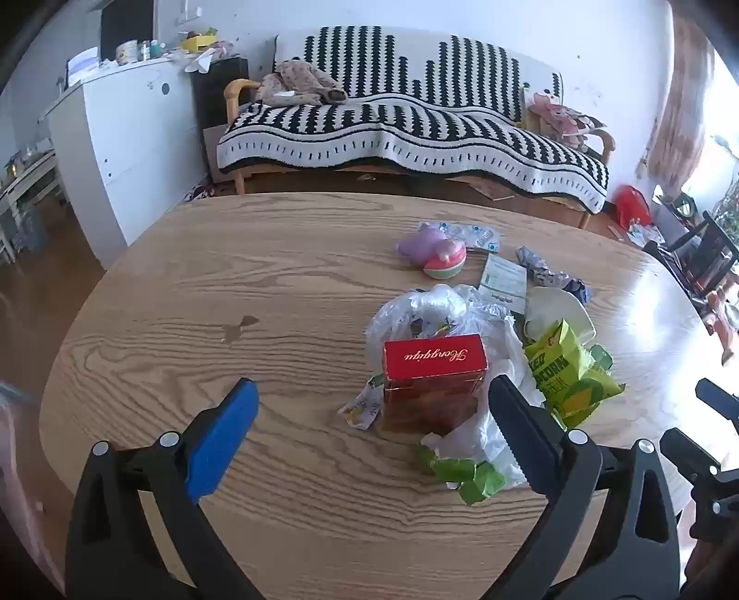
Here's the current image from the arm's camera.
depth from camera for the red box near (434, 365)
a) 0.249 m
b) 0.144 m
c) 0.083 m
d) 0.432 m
b
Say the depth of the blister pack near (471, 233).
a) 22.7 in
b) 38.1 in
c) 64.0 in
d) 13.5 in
d
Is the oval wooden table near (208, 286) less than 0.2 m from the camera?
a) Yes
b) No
b
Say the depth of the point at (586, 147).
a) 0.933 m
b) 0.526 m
a
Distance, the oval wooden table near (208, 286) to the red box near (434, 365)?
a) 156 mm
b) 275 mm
b
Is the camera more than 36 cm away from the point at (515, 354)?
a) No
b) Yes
a
